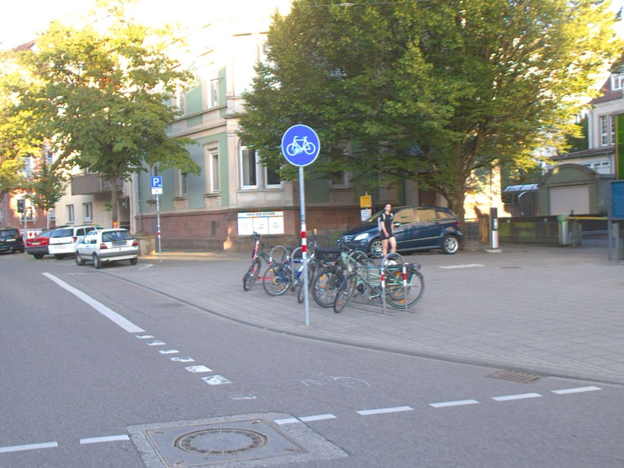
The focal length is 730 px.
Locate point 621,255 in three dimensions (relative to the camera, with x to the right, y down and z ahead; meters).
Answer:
(8.30, 0.57, 20.13)

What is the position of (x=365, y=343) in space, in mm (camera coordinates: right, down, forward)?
(698, 1373, 9676)

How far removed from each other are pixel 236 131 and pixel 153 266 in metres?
7.62

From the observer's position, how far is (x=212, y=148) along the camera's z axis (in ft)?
115

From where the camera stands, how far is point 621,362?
26.7 feet

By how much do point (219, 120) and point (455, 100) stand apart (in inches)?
556

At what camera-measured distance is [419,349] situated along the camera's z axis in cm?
921

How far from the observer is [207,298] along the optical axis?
51.8ft

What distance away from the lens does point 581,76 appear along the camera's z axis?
24635 millimetres

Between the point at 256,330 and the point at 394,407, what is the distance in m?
5.02

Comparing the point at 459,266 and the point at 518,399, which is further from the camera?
the point at 459,266

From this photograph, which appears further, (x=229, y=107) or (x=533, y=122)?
(x=229, y=107)

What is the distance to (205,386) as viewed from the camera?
291 inches

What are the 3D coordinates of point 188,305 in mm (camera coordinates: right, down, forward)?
(-2524, 1402, 14898)

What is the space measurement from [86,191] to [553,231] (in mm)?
28156

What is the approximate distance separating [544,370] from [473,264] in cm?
1275

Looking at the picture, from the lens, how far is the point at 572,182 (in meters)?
41.1

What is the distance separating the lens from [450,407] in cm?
657

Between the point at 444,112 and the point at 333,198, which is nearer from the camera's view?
the point at 444,112

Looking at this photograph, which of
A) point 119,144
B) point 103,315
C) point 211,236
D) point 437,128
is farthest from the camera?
point 211,236

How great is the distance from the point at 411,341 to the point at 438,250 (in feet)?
57.6

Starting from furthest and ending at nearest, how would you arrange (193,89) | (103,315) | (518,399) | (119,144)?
1. (193,89)
2. (119,144)
3. (103,315)
4. (518,399)

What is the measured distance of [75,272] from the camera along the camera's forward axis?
2638 cm
